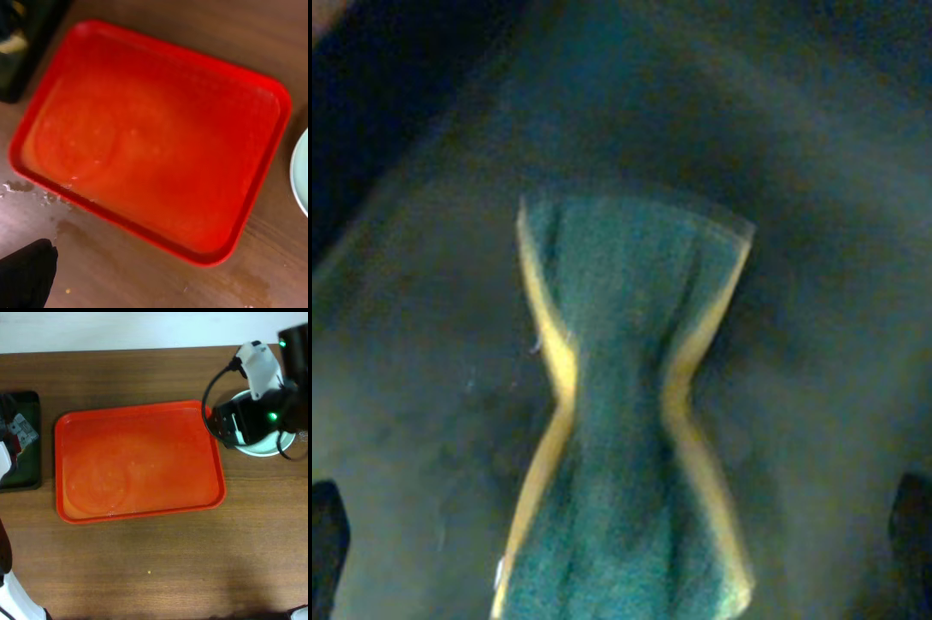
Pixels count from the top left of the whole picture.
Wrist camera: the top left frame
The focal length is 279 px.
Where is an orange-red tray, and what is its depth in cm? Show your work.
Pixel: (154, 136)
Edges: (110, 220), (192, 51)
Size in the image = sqrt((192 - 110)^2 + (220 - 51)^2) = 188 px
Real size ≈ 30.8 cm
Distance = focal length * real size / size in the image = 279 * 30.8 / 188 = 45.7 cm
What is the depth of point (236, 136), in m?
0.435
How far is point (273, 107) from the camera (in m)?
0.435
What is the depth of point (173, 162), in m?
0.442
